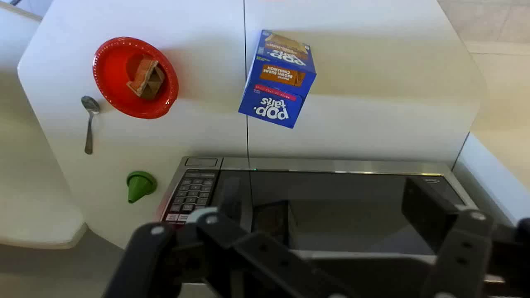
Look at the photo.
deeper object, the upright blue-and-white cardboard carton seen at 277,80 vs the glossy round red-orange bowl seen at 114,78 = glossy round red-orange bowl
the upright blue-and-white cardboard carton seen at 277,80 real width (cm) = 8.8
spatial distance the upright blue-and-white cardboard carton seen at 277,80 to the glossy round red-orange bowl seen at 114,78 (cm) = 32.7
